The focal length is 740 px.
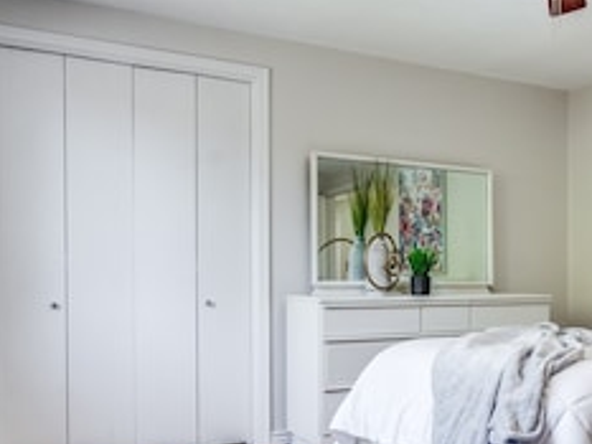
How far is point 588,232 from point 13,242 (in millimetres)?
3366

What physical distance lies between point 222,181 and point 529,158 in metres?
2.06

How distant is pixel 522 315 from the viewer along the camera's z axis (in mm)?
4332

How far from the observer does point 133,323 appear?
4.17 meters

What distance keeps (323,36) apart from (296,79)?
30cm

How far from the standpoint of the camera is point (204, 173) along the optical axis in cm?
433

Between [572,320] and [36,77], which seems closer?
[36,77]

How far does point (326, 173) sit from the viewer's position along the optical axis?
14.5 ft

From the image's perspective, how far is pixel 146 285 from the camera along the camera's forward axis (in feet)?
13.8

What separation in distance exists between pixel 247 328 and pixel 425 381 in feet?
6.64

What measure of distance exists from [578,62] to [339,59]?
4.76 feet

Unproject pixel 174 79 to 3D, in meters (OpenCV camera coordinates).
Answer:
(-0.58, -0.74, 4.32)

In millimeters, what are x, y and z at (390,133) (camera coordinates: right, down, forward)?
(595, -542, 4614)

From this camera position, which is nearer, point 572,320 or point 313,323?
point 313,323

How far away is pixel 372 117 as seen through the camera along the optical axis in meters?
4.58

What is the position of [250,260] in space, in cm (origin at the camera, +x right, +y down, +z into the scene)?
(-22, 22, 436)

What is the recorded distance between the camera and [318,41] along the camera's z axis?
4.44m

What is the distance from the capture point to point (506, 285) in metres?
4.82

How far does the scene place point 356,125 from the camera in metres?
4.55

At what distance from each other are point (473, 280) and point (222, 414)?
171 cm
